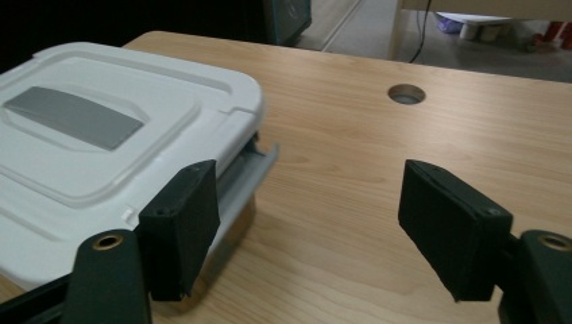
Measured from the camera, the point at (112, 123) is 8 inches away.
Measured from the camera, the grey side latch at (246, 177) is 7 inches away.
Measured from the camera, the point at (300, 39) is 77 inches away.
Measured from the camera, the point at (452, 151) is 13 inches away.
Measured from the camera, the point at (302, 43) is 75 inches away.
